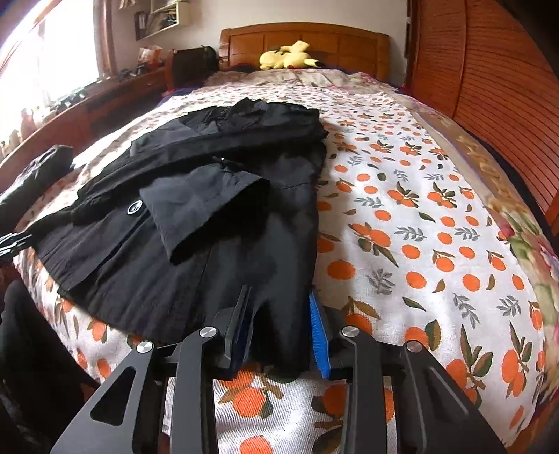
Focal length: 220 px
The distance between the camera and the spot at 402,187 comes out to 276mm.
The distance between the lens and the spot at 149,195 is 221mm.
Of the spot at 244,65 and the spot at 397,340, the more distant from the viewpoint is the spot at 244,65.
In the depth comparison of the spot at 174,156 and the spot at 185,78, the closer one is the spot at 174,156.
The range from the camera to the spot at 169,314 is 125mm.
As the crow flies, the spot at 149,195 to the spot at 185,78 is 1506mm.
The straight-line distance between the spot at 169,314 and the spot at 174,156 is 250mm.
